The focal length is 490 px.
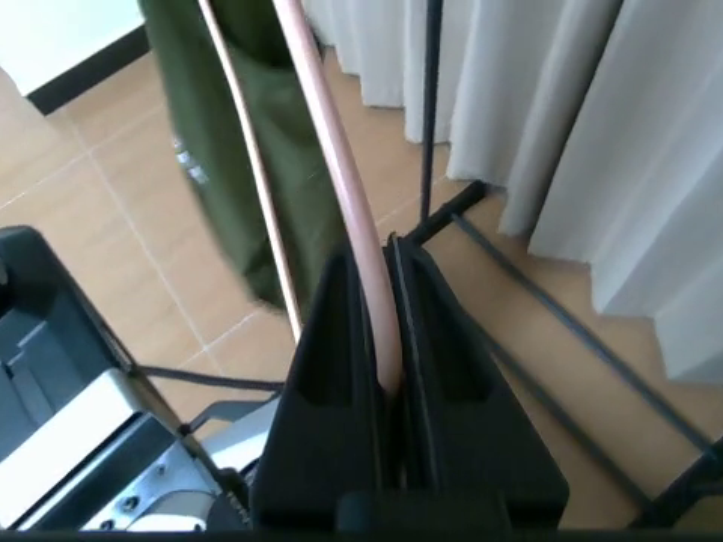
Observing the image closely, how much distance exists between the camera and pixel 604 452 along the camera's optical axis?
3.229 ft

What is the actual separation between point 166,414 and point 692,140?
77.4 cm

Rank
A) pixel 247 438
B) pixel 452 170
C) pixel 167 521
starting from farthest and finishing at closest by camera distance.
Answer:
pixel 452 170, pixel 247 438, pixel 167 521

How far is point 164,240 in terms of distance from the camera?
52.56 inches

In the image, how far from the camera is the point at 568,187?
0.907 meters

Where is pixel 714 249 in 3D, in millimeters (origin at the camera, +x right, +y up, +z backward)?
(547, 34, -783)

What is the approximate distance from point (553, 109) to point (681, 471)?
72.1 cm

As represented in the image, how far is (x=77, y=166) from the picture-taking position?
4.856 feet

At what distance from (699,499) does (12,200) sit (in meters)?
1.891

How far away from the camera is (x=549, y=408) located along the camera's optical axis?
102.6 centimetres

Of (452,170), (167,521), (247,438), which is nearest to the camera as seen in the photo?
(167,521)

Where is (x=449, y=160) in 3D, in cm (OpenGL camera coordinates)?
(21.0, 26.4, -119.2)

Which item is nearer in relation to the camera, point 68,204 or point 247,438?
point 247,438

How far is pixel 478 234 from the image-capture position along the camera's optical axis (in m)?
1.182

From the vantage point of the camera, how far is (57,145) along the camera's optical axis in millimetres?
1526

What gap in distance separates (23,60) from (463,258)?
4.846ft

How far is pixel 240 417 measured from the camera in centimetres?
87.2

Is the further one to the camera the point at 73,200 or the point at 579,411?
the point at 73,200

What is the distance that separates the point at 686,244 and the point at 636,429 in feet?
1.299

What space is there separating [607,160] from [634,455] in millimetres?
578

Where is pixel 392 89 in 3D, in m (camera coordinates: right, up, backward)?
(0.075, 0.443, -1.210)

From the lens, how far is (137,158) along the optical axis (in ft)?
4.748
